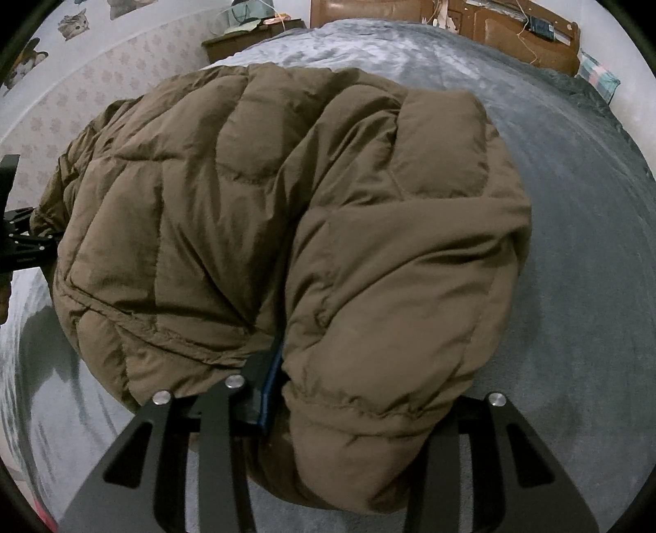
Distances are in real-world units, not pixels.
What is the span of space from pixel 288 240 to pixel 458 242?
2.99 inches

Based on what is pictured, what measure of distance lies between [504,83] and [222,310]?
2.784 feet

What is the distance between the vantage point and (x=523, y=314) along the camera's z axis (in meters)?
0.152

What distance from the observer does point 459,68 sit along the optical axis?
1.605 ft

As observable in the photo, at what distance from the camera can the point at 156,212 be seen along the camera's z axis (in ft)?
0.380

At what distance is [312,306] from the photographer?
8.6cm

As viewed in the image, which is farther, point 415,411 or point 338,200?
point 338,200

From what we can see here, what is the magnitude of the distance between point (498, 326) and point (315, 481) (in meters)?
0.072

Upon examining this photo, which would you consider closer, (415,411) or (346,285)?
(415,411)

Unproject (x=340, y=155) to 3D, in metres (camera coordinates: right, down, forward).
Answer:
(0.005, -0.055, 0.116)

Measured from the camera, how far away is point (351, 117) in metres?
0.119

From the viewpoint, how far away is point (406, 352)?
0.201ft

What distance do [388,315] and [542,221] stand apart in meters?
0.250

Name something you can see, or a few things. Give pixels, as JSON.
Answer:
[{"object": "checked pillow", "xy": [598, 78]}, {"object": "wooden headboard", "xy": [492, 29]}]

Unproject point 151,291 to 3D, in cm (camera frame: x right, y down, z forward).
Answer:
(-9.2, 1.2, 10.6)

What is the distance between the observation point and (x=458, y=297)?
0.216 feet

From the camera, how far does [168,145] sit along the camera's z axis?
0.415ft

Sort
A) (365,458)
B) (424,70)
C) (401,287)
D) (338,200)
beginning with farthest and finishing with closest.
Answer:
1. (424,70)
2. (338,200)
3. (401,287)
4. (365,458)
